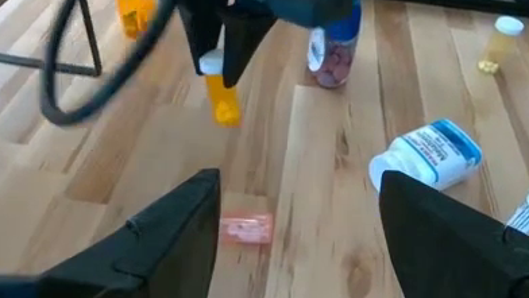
Q1. how far do I still have to push forward to be even with the orange bottle @ (223, 99)
Reply in plain English.
A1. Roughly 24.7 cm ahead of the tips.

Q2. Compared with the jaws, is the orange bottle @ (223, 99) on the left or the right? Reply in plain English.
A2. I'd say left.

